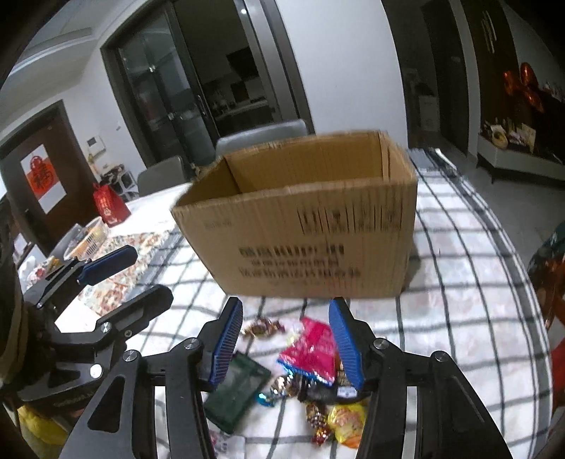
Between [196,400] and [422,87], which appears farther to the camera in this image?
[422,87]

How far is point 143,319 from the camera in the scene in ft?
0.324

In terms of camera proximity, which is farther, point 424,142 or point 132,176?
point 424,142

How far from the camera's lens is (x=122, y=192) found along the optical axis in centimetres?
165.0

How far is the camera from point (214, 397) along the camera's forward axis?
18.1cm

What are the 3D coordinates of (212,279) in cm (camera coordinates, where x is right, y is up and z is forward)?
(-11.7, -5.9, 33.2)

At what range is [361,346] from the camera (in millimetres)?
75

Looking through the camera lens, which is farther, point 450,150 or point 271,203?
point 450,150

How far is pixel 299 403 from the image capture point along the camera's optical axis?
17.0cm

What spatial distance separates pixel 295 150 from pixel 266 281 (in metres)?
0.173

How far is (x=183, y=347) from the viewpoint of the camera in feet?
0.234

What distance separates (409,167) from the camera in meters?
0.145

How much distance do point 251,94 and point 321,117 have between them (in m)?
2.690

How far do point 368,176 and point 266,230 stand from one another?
175 millimetres

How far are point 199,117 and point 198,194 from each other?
157.3 cm

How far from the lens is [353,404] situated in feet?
0.492

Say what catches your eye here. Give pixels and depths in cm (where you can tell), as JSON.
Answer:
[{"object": "pink packet", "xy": [312, 350], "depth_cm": 18.3}, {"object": "open brown cardboard box", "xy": [310, 226], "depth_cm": 17.5}, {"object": "basket", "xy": [88, 237]}, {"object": "dark green packet", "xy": [236, 392], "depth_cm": 18.2}, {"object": "red gift bag", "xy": [109, 208], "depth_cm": 68.4}, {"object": "yellow packet", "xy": [348, 422], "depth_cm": 13.2}]

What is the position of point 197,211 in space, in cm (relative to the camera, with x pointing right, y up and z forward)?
(-8.2, 2.9, 19.0)
